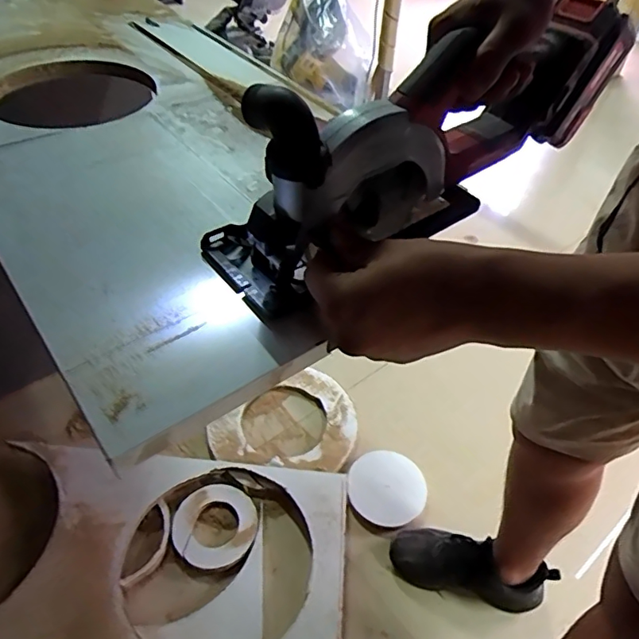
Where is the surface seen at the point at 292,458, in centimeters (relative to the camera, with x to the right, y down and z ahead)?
(-5.9, 30.1, 109.5)

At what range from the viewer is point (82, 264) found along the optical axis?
15.25 inches

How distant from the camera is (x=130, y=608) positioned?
90.0 cm

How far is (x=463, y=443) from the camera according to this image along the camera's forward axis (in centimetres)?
108.8

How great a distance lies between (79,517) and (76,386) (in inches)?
30.73

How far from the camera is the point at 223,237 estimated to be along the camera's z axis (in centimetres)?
40.9

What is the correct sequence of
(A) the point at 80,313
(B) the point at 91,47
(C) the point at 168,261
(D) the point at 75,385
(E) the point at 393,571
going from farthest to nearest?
1. (E) the point at 393,571
2. (B) the point at 91,47
3. (C) the point at 168,261
4. (A) the point at 80,313
5. (D) the point at 75,385

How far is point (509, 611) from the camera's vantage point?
0.916 meters

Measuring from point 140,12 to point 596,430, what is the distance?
2.794 feet

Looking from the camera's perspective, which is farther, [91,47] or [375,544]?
[375,544]

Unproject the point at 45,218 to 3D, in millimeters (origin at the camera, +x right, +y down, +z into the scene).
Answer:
(-230, -84, 426)

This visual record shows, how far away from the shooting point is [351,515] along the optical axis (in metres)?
1.012

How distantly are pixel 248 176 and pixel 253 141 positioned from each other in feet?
0.216

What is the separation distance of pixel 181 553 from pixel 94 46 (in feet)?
2.816

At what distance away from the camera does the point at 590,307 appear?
23.6cm

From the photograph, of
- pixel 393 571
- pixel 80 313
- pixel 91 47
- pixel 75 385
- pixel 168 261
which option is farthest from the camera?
pixel 393 571

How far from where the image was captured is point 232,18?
215.9 centimetres

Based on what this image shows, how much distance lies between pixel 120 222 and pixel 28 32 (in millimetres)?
423

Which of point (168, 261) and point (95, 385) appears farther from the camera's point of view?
point (168, 261)

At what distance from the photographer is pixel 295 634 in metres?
0.866

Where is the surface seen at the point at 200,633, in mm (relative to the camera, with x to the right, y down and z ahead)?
(-203, 537, 867)

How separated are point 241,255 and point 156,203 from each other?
0.104m

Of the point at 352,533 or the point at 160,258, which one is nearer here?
the point at 160,258
